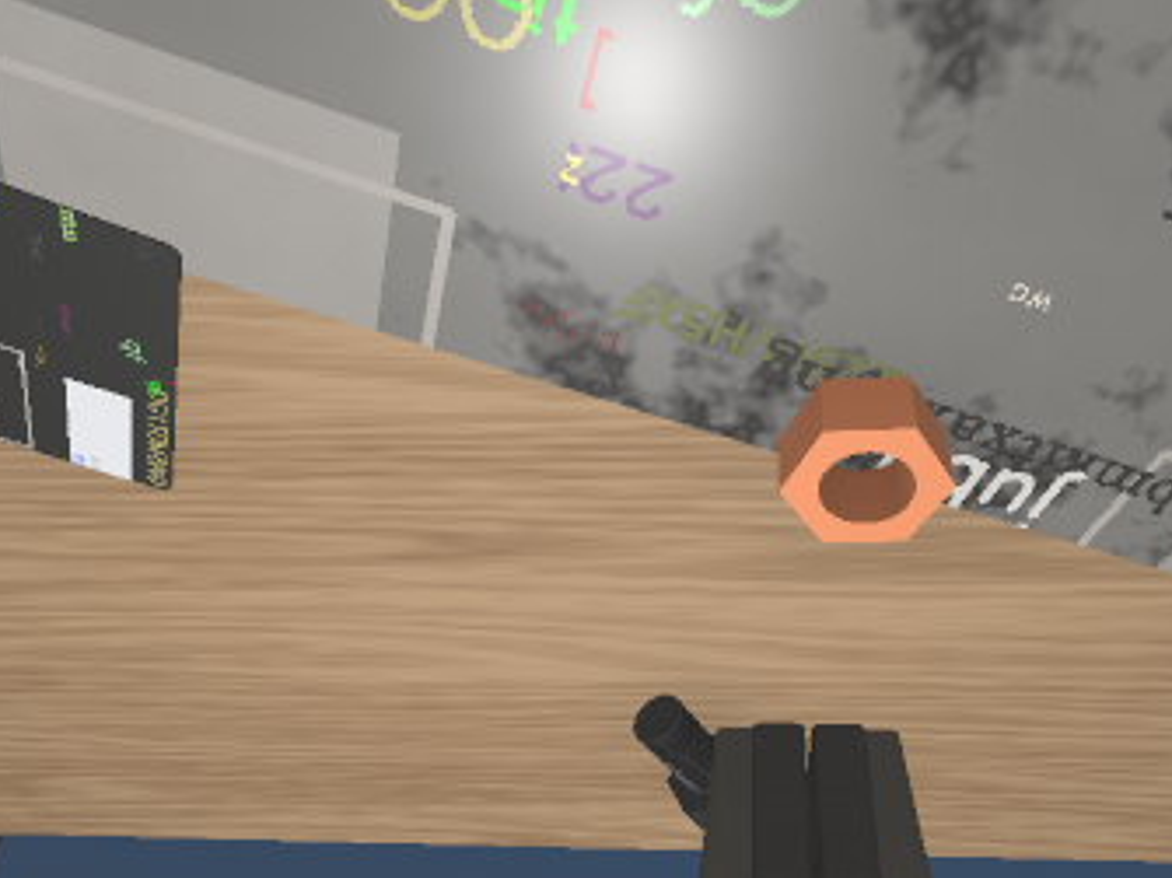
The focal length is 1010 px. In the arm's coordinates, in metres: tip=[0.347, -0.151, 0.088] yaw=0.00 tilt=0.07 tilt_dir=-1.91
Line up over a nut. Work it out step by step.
Nut: at (872, 491)
Spot straight below the gripper: (794, 248)
Error right in the image ≈ 0.024 m
Error up in the image ≈ -0.067 m
Image right, in the arm's axes = (cos(yaw), sin(yaw)) = (cos(0.00), sin(0.00)) = (1.000, 0.000)
Image up, in the arm's axes = (-sin(yaw), cos(yaw)) = (0.000, 1.000)
Move = error right × image right + error up × image up = 0.024 × (1.000, 0.000) + (-0.067) × (0.000, 1.000) = (0.024, -0.067) m
Goal = tip + move = (0.347, -0.151) + (0.024, -0.067) = (0.371, -0.218) m
Length of the move = √(0.024² + (-0.067)²) = 0.071 m
Lined up before the move (within 0.02 m)? 0.071 ≥ 0.02, so no
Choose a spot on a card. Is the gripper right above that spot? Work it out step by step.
Card: at (57, 327)
Spot straight below the gripper: (794, 248)
Error right in the image ≈ -0.183 m
Error up in the image ≈ -0.025 m
Image right, in the arm's axes = (cos(yaw), sin(yaw)) = (cos(0.00), sin(0.00)) = (1.000, 0.000)
Image up, in the arm's axes = (-sin(yaw), cos(yaw)) = (0.000, 1.000)
Move = error right × image right + error up × image up = -0.183 × (1.000, 0.000) + (-0.025) × (0.000, 1.000) = (-0.183, -0.025) m
Goal = tip + move = (0.347, -0.151) + (-0.183, -0.025) = (0.164, -0.176) m
Length of the move = √((-0.183)² + (-0.025)²) = 0.185 m
Lined up (within 0.02 m)? 0.185 ≥ 0.02, so no
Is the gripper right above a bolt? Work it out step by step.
Bolt: at (680, 750)
Spot straight below the gripper: (794, 248)
Error right in the image ≈ -0.030 m
Error up in the image ≈ -0.176 m
Image right, in the arm's axes = (cos(yaw), sin(yaw)) = (cos(0.00), sin(0.00)) = (1.000, 0.000)
Image up, in the arm's axes = (-sin(yaw), cos(yaw)) = (0.000, 1.000)
Move = error right × image right + error up × image up = -0.030 × (1.000, 0.000) + (-0.176) × (0.000, 1.000) = (-0.030, -0.176) m
Goal = tip + move = (0.347, -0.151) + (-0.030, -0.176) = (0.317, -0.327) m
Length of the move = √((-0.030)² + (-0.176)²) = 0.179 m
Lined up (within 0.02 m)? 0.179 ≥ 0.02, so no
